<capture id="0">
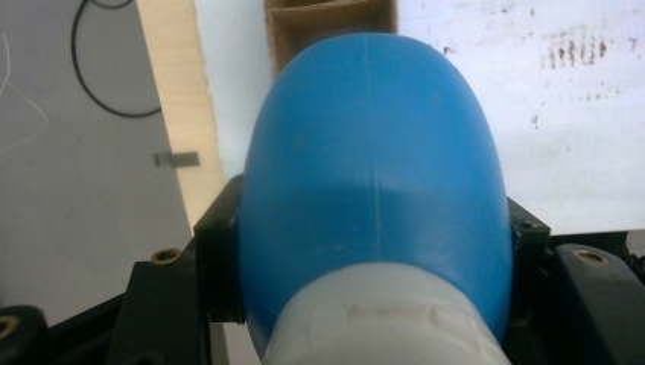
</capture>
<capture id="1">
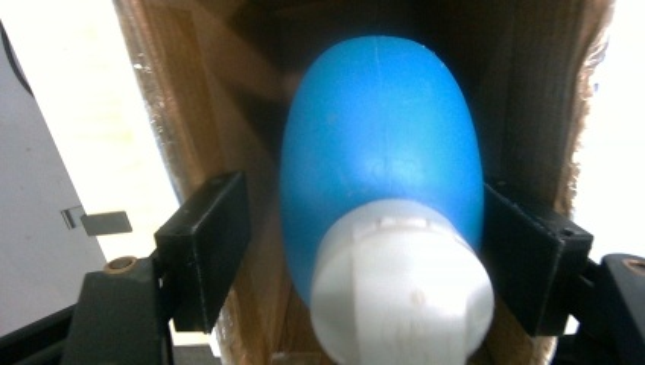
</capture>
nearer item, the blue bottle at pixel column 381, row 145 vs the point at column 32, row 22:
the blue bottle at pixel column 381, row 145
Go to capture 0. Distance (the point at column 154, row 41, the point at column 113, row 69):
0.74 m
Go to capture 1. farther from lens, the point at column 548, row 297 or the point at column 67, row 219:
the point at column 67, row 219
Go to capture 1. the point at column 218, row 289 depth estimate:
0.07 m
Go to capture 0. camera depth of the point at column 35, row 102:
1.05 m
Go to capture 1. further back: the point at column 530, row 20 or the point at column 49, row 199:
the point at column 49, row 199
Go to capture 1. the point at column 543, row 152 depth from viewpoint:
0.08 m
